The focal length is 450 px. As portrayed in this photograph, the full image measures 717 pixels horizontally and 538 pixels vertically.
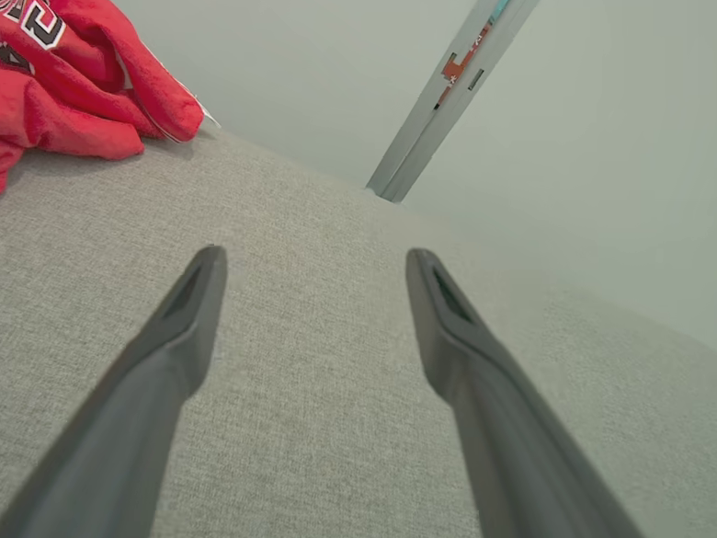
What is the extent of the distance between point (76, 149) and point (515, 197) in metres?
0.730

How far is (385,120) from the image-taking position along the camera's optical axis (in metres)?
0.735

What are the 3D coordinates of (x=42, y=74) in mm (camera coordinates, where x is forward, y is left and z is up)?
(254, 202, 125)

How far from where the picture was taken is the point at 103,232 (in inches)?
10.00

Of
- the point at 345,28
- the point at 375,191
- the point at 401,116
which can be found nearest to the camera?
the point at 345,28

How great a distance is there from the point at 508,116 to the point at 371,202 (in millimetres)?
405

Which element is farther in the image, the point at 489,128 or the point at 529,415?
the point at 489,128

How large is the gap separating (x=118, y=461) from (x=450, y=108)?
2.466 feet

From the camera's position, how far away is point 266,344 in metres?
0.256

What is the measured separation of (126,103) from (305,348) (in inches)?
8.64

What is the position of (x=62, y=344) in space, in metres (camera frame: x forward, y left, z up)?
(0.197, 0.139, -0.036)

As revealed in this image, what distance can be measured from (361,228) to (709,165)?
0.723m

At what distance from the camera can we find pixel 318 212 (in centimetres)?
39.0

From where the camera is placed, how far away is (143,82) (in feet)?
1.000

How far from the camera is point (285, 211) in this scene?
14.36 inches

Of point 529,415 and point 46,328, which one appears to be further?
point 46,328

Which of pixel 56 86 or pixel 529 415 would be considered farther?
pixel 56 86

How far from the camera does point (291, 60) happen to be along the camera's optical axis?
668mm

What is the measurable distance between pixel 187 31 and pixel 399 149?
15.35 inches

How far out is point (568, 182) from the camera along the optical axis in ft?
2.679

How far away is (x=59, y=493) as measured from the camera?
5.3 cm

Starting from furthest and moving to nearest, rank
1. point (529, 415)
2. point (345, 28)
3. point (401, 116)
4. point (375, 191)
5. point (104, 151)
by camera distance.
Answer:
1. point (375, 191)
2. point (401, 116)
3. point (345, 28)
4. point (104, 151)
5. point (529, 415)

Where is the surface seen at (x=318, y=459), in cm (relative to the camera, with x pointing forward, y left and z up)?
(22.6, 2.0, -9.3)
